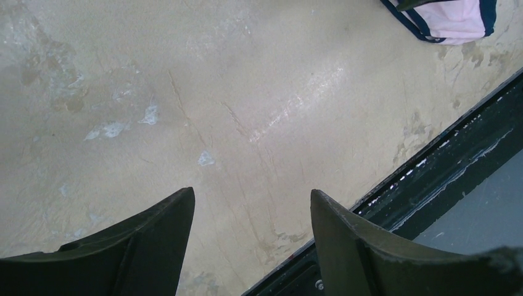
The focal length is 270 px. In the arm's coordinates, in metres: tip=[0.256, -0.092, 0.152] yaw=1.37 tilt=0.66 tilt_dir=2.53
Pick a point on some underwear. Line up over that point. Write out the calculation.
Underwear: at (454, 18)
Spot straight below the gripper: (218, 140)
Error right in the image: about 0.299 m
Error up in the image: about 0.139 m
Image right, in the arm's axes = (cos(yaw), sin(yaw)) = (cos(1.37), sin(1.37)) = (0.199, 0.980)
Image up, in the arm's axes = (-sin(yaw), cos(yaw)) = (-0.980, 0.199)
Move = error right * image right + error up * image up = 0.299 * (0.199, 0.980) + 0.139 * (-0.980, 0.199) = (-0.077, 0.321) m
Goal = tip + move = (0.256, -0.092) + (-0.077, 0.321) = (0.179, 0.229) m
Distance to move = sqrt((-0.077)^2 + 0.321^2) = 0.330 m
Already lined up (within 0.02 m)? 0.330 >= 0.02, so no
